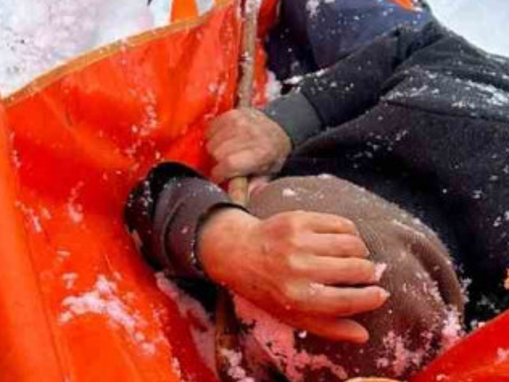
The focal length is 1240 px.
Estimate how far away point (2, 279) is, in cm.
121.4
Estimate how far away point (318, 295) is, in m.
1.230
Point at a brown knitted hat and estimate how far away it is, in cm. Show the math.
Location: (387, 326)
Endpoints: (350, 182), (374, 376)
Size in pixels = √((374 - 350)² + (376 - 182)²) = 195 px
True size ≈ 20.5 cm
Depth = focal length · true size / size in pixels = 1240 · 20.5 / 195 = 130.4 cm
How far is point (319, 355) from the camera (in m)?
1.303
